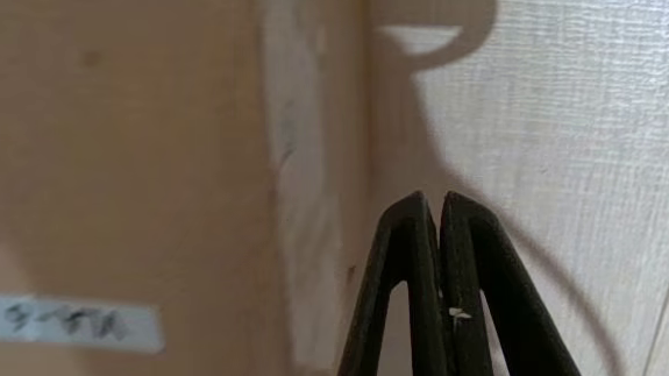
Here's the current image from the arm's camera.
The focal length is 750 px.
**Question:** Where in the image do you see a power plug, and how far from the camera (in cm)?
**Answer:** not in the image

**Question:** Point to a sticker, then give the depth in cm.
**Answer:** (66, 324), 14.6 cm

